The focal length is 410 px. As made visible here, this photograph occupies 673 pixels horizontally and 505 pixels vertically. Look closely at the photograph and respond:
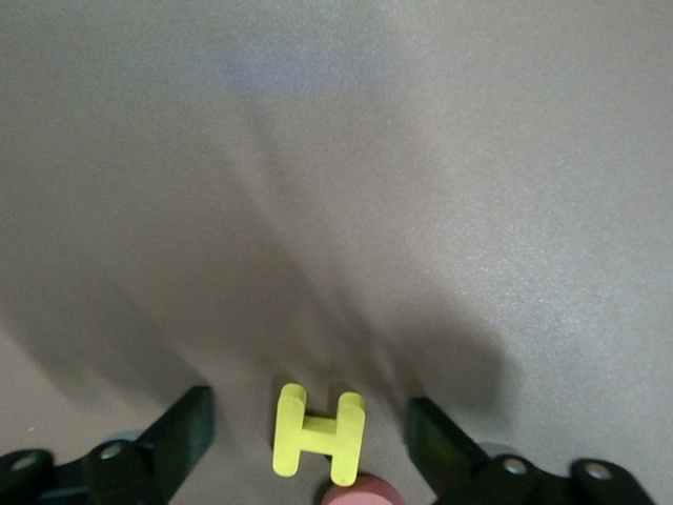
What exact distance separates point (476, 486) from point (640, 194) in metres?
0.09

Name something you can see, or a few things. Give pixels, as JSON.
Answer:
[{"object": "red letter", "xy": [358, 491]}]

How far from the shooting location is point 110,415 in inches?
5.86

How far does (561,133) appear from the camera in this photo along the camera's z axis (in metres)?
0.12

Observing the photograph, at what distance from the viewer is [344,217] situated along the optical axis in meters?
0.13

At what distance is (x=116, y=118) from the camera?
0.12m

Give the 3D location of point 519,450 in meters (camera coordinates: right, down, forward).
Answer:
(0.062, 0.067, 0.140)

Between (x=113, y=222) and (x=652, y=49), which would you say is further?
(x=113, y=222)

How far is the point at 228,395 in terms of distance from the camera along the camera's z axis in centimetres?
14.3

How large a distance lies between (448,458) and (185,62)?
135mm

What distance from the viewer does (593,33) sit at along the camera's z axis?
11.0 centimetres

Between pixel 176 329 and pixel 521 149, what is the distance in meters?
0.12

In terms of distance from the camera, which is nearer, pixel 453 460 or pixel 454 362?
pixel 453 460

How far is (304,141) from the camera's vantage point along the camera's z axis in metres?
0.12

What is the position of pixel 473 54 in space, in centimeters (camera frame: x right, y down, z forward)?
(3.7, -5.7, 11.3)

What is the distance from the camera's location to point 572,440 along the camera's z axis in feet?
0.45

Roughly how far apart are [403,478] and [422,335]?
0.06 metres
